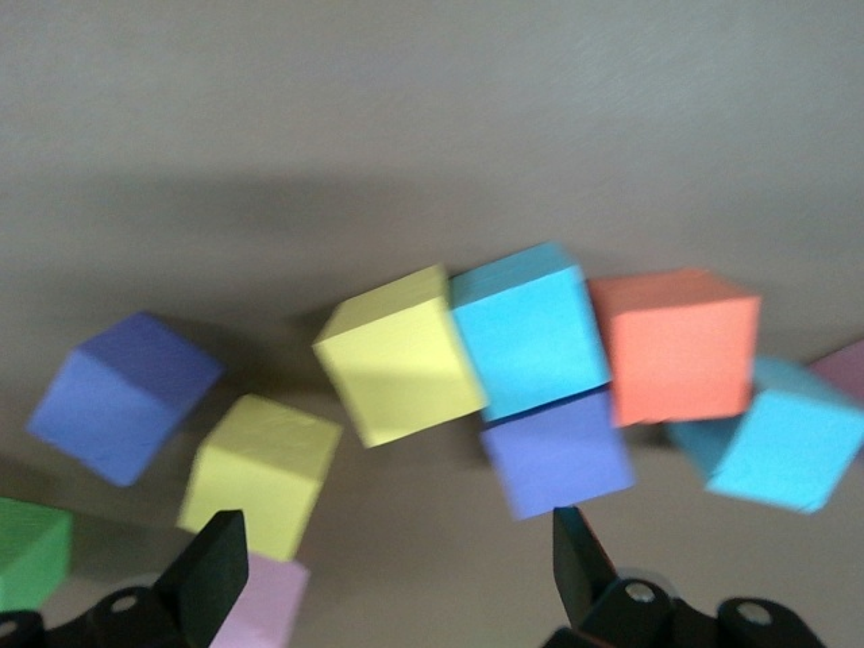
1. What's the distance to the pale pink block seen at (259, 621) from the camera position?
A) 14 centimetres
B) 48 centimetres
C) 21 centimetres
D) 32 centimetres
D
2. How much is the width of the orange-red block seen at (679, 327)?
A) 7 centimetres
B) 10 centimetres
A
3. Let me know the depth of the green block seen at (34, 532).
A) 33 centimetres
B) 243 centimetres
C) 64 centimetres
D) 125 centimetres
A
